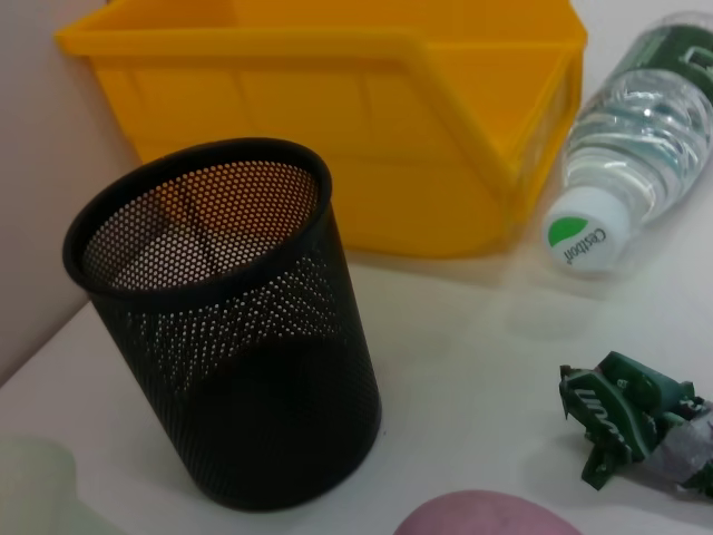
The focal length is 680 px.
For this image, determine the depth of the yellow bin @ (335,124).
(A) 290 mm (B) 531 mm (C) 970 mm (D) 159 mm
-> (A)
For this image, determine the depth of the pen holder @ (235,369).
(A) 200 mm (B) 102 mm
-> (A)
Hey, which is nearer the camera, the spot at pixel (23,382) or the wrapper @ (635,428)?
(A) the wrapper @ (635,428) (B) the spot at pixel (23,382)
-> (A)
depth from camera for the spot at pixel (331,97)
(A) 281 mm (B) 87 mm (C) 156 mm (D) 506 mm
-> (A)
